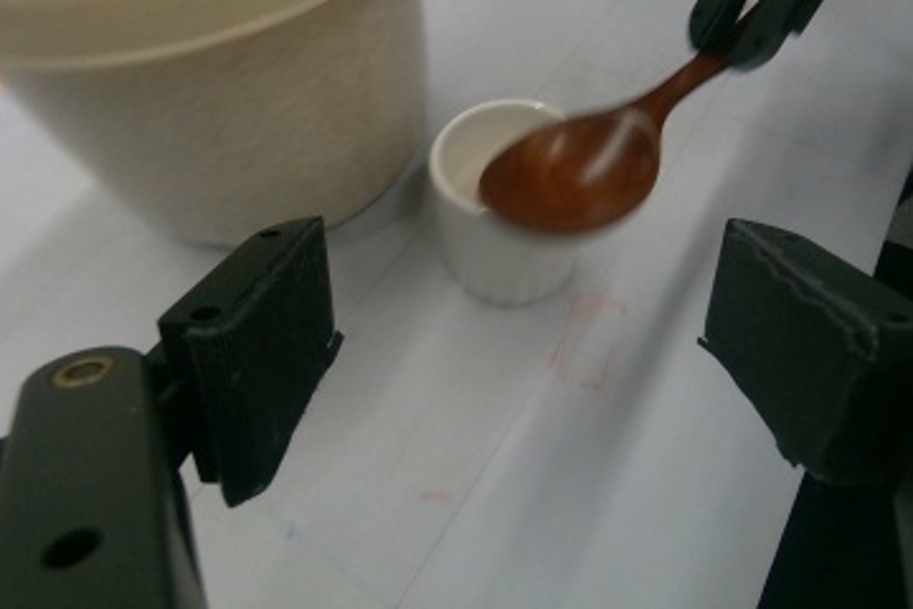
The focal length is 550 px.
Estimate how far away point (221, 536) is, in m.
0.213
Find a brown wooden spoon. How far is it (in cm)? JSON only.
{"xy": [571, 176], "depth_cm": 17.0}
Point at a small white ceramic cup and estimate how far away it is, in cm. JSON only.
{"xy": [513, 262], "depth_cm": 22.3}
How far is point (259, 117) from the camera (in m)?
0.195
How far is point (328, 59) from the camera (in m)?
0.195
